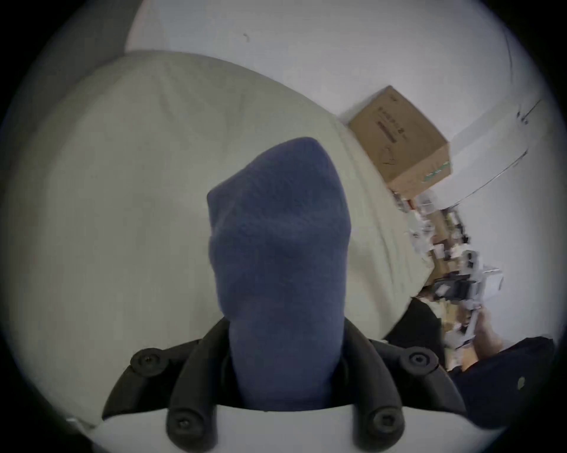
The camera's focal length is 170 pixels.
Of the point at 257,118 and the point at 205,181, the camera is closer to the point at 205,181.
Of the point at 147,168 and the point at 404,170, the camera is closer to the point at 147,168.
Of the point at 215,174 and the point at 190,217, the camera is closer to the point at 190,217.
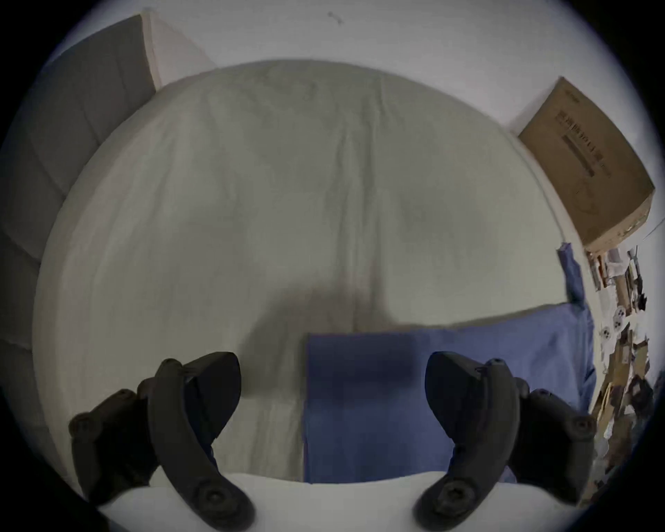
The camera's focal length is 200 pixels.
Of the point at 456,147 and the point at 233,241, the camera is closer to the point at 233,241.
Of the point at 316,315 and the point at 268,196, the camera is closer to the point at 316,315.
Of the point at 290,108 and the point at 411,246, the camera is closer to the point at 411,246.
